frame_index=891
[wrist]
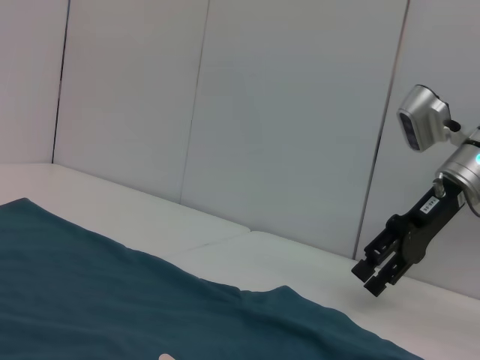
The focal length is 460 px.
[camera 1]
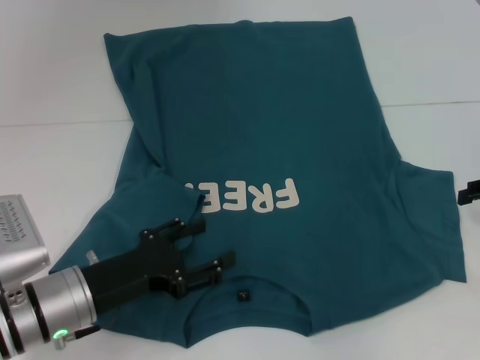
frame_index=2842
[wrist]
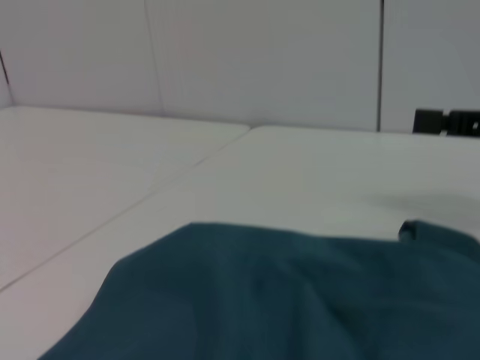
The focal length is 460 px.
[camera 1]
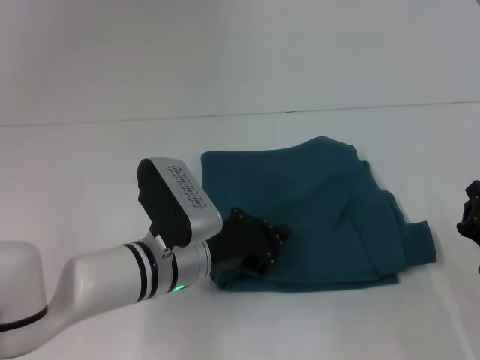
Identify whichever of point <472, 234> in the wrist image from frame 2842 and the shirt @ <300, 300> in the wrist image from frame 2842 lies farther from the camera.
Point <472, 234> in the wrist image from frame 2842
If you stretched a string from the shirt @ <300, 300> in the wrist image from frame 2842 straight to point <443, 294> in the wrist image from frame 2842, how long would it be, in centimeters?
Around 9.3 cm
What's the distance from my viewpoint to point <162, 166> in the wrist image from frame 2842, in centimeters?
Around 60.1 cm
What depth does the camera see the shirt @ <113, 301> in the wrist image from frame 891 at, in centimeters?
Around 47.9 cm
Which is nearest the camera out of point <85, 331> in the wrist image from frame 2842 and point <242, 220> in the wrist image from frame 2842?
Point <85, 331> in the wrist image from frame 2842
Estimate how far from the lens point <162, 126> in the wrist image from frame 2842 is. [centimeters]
Around 77.6 cm
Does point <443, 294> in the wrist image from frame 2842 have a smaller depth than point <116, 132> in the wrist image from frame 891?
Yes
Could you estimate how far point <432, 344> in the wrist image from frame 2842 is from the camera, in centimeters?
Around 27.0 cm
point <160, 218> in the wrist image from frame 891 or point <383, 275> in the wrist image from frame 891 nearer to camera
Point <383, 275> in the wrist image from frame 891
